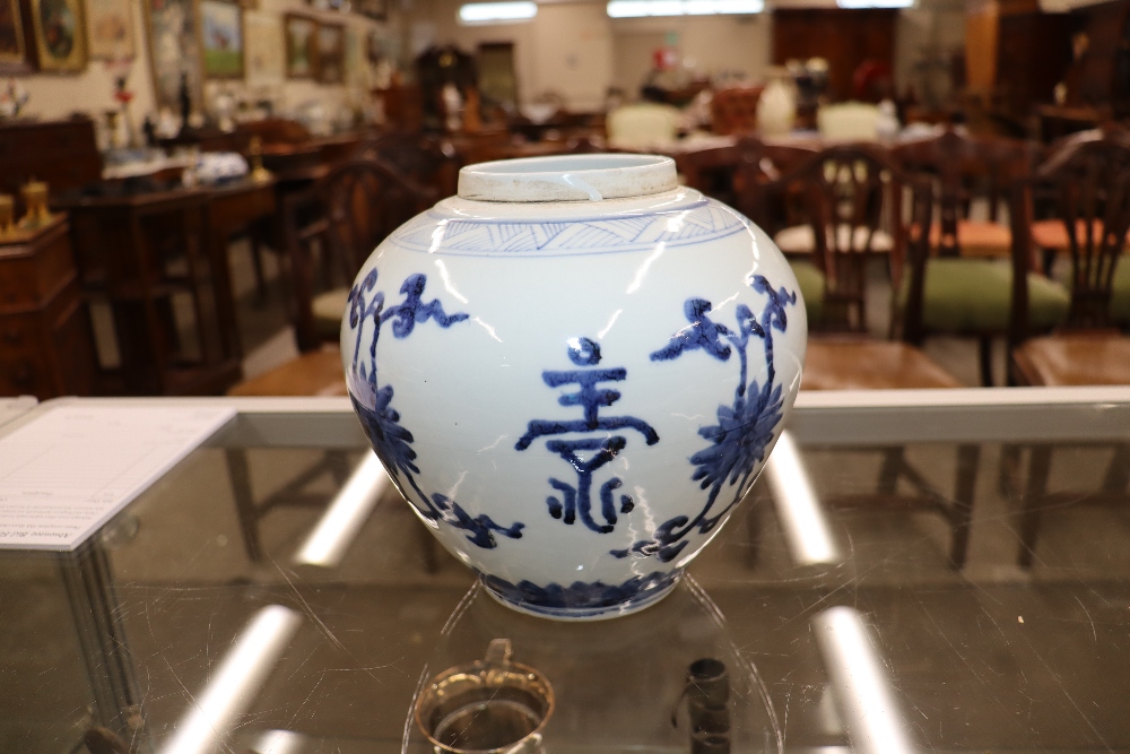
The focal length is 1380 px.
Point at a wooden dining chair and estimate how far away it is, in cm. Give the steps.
Position in the image: (894, 374)
Opposite edges: (843, 154), (955, 568)
Apparent size = sqrt((955 - 843)^2 + (568 - 154)^2) = 429 px
Physical size: about 77.9 cm
Depth = focal length * physical size / apparent size = 1380 * 77.9 / 429 = 250.6 cm
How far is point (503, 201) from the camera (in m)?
1.434
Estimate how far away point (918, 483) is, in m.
1.803
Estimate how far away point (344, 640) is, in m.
1.519
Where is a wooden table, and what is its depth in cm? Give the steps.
Position in the image: (166, 280)
Opposite edges: (162, 192), (173, 393)
Apparent size = sqrt((173 - 162)^2 + (393 - 192)^2) = 201 px
Physical size: about 63.6 cm
Depth = focal length * physical size / apparent size = 1380 * 63.6 / 201 = 436.7 cm
